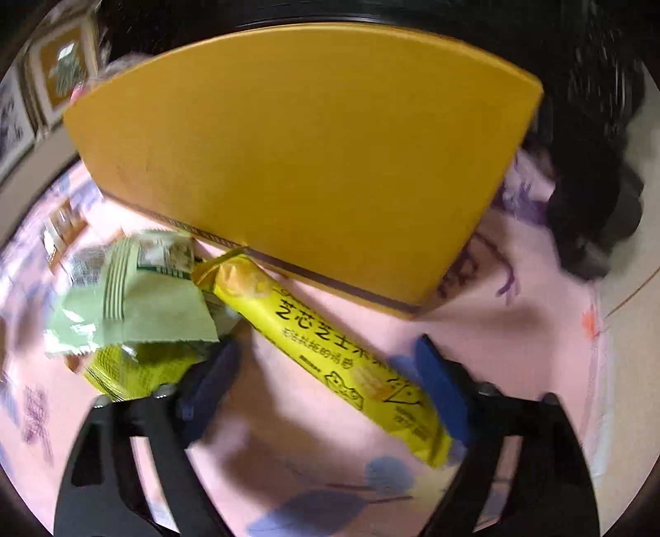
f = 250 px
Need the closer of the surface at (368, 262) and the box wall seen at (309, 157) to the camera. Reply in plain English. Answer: Of the surface at (368, 262) and the box wall seen at (309, 157), nearest the camera position is the box wall seen at (309, 157).
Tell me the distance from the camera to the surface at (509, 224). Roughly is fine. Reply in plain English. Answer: The depth of the surface at (509, 224) is 17cm.
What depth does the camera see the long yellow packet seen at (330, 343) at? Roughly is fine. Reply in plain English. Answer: From where the picture was taken, the long yellow packet seen at (330, 343) is about 9cm away.
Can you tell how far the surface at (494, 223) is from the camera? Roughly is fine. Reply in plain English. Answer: The image puts the surface at (494, 223) at a depth of 17cm.
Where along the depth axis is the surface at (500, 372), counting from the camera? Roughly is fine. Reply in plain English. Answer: Along the camera's viewing axis, the surface at (500, 372) is 11cm out.
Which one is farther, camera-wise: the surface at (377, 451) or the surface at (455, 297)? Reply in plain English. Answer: From the camera's viewpoint, the farther of the surface at (377, 451) and the surface at (455, 297) is the surface at (455, 297).
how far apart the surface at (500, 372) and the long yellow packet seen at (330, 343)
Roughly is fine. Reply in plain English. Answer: In the real scene, the surface at (500, 372) and the long yellow packet seen at (330, 343) are separated by 10cm, point to point.
